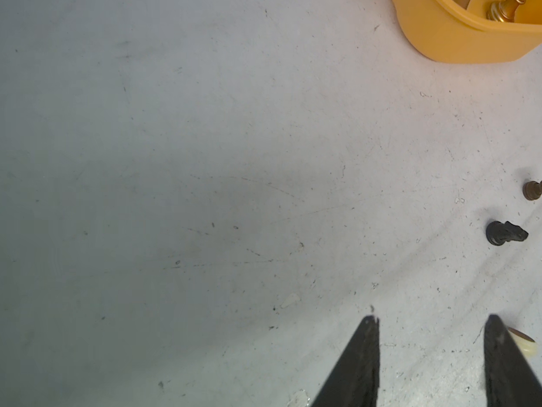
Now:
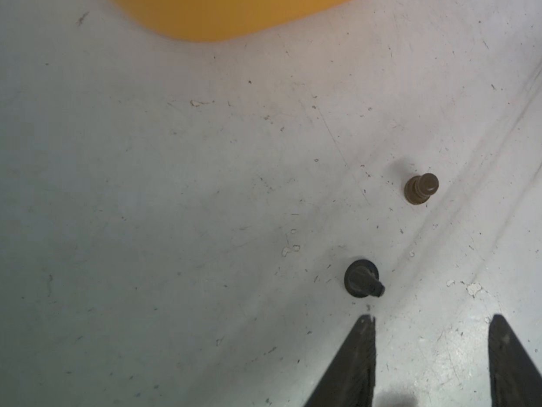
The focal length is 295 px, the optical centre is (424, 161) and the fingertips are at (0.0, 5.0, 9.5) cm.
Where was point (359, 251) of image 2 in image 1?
[495, 216]
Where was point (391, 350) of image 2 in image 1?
[505, 287]
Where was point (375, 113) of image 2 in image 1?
[511, 134]
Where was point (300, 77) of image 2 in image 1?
[475, 97]
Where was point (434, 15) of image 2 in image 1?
out of view
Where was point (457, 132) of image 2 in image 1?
out of view
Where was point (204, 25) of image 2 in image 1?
[445, 53]
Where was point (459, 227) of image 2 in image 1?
out of view
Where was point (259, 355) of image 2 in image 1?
[436, 258]
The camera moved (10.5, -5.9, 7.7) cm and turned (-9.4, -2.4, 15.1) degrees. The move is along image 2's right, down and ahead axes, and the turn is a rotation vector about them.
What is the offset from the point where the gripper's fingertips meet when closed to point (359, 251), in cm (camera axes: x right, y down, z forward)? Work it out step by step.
Match in image 1: (495, 216)
Lens distortion: small
With the camera's turn undone = (495, 216) rotated by (9.4, 2.4, -15.1) degrees = (513, 146)
Shift in x = 513 - 359 = 154 px
Pixels from centre = 513 - 424 = 89 px
Depth = (focal length * move right - pixels from centre * move ahead) / shift = (295 * 10.5 - 89 * 7.7) / 154 = (3097.5 - 685.3) / 154 = 2412.2 / 154 = 15.7 cm
Right of the camera ~ -3.5 cm
Down from the camera ~ 4.5 cm
From the fingertips = (right, down, depth) - fingertips = (-3.5, 4.5, 15.7) - (0.0, 5.0, 9.5) = (-3.5, -0.5, 6.2) cm
Between the fingers? no
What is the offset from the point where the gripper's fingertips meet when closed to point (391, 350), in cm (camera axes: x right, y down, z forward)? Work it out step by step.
Match in image 1: (505, 287)
Lens distortion: small
With the camera's turn undone = (505, 287) rotated by (9.4, 2.4, -15.1) degrees = (537, 209)
Shift in x = 537 - 391 = 146 px
Pixels from centre = 537 - 424 = 113 px
Depth = (focal length * move right - pixels from centre * move ahead) / shift = (295 * 10.5 - 113 * 7.7) / 146 = (3097.5 - 870.1) / 146 = 2227.4 / 146 = 15.3 cm
Right of the camera ~ -1.8 cm
Down from the camera ~ 9.2 cm
From the fingertips = (right, down, depth) - fingertips = (-1.8, 9.2, 15.3) - (0.0, 5.0, 9.5) = (-1.8, 4.2, 5.8) cm
Between the fingers? no
